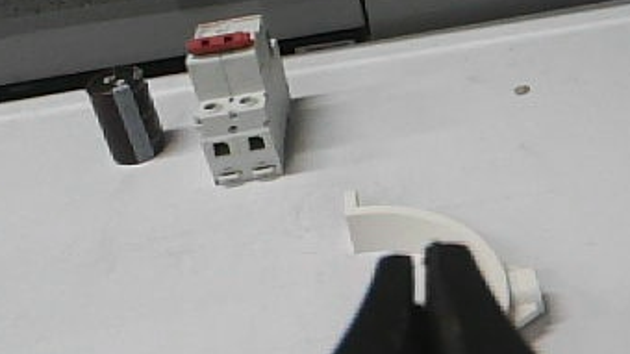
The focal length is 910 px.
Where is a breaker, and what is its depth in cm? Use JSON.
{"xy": [238, 102], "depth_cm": 44.9}
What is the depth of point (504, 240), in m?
0.396
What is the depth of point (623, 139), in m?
0.447
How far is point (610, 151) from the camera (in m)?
0.441
